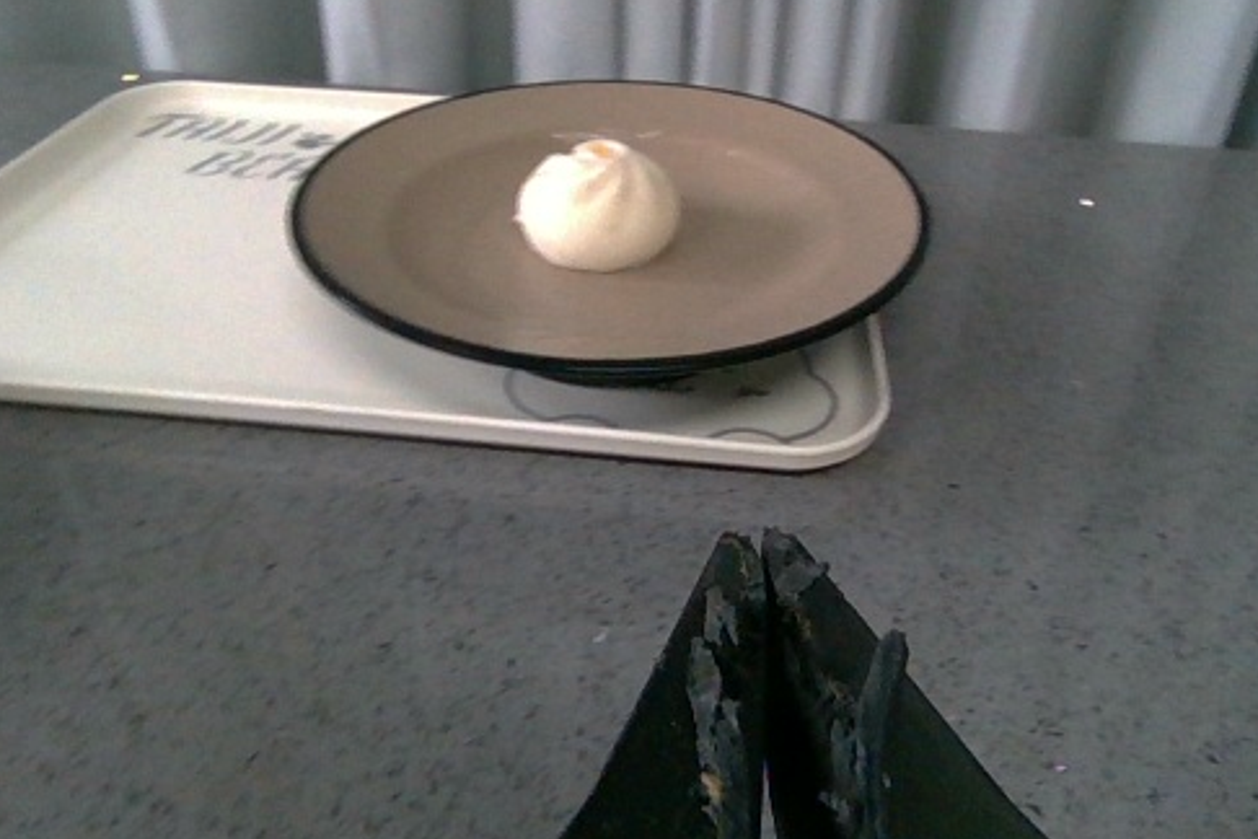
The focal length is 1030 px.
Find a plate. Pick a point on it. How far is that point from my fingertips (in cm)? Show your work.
Where the fingertips would meet: pixel (731, 560), depth ≈ 10.0 cm
Plate: pixel (801, 231), depth ≈ 39.1 cm
Forward = object depth - fingertip depth = 39.1 - 10.0 = 29.1 cm
Right of the fingertips ≈ 4.9 cm
Down from the fingertips ≈ -5.9 cm
Straight-line distance = √(forward² + right² + down²) = √(29.1² + 4.9² + (-5.9)²) = 30.1 cm
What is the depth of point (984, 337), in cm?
40.1
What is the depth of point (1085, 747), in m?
0.243
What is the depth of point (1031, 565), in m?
0.294
